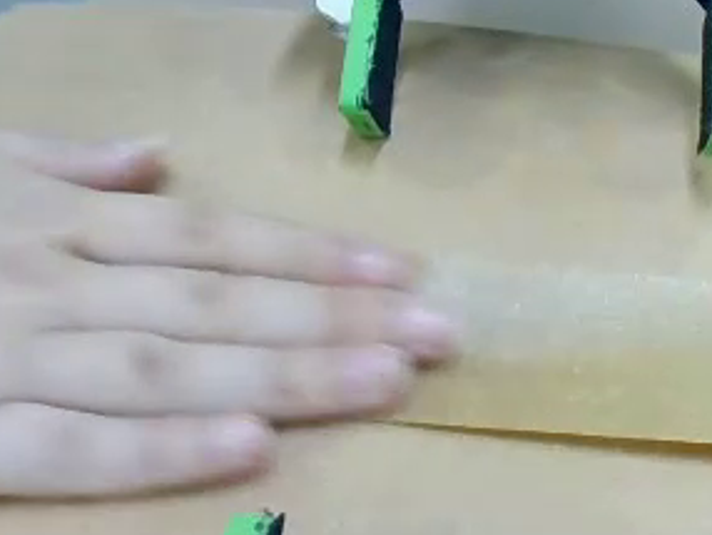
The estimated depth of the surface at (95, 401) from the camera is 0.173 metres.
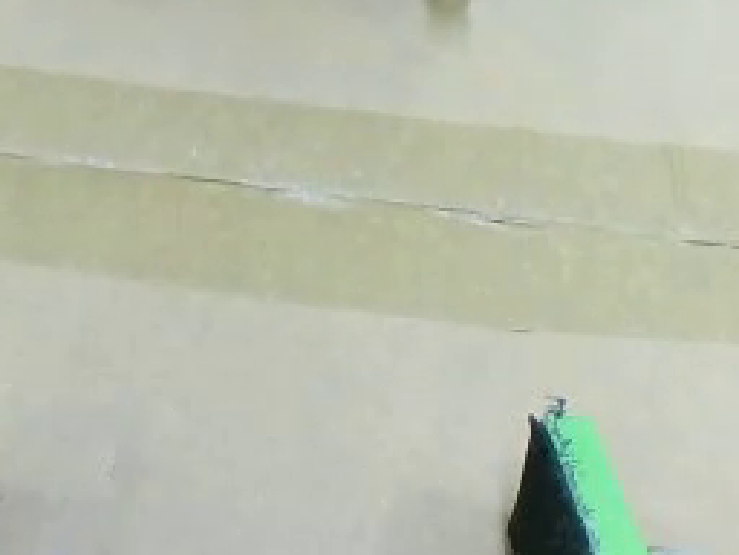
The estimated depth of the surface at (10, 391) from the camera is 0.161 metres.
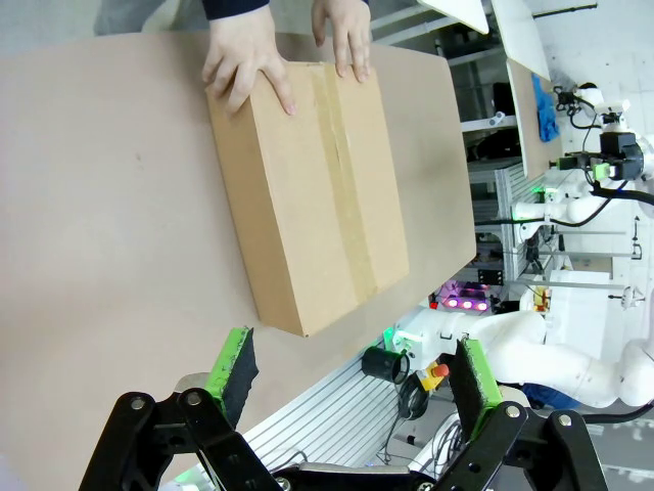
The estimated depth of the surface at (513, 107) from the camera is 2.554 metres.
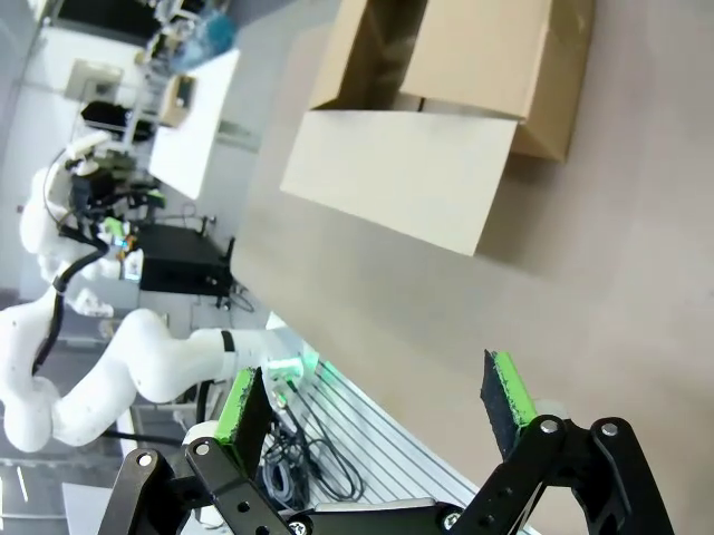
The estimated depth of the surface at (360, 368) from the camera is 0.582 metres.
